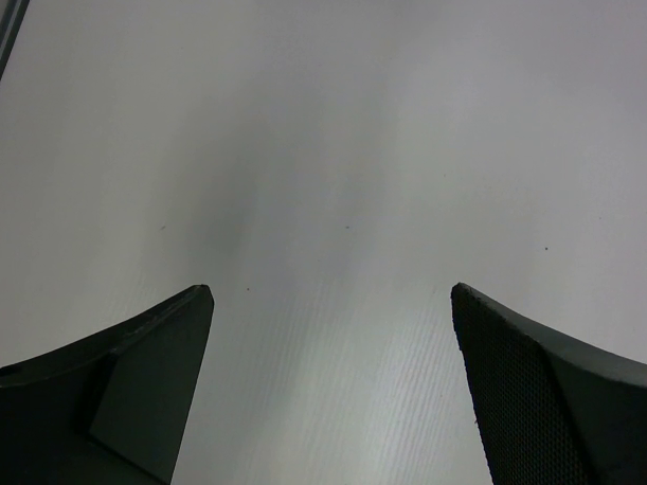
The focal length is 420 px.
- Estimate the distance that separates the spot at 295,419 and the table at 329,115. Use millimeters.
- It's about 233 millimeters.
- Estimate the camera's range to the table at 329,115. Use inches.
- Somewhere near 12.8 inches.
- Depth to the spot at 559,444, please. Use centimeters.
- Approximately 7.8 centimeters.
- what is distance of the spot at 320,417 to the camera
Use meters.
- That's 0.310 meters.
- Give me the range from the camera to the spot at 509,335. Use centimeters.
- The camera is 9.9 centimeters from the spot at 509,335.
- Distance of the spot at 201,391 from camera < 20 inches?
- yes
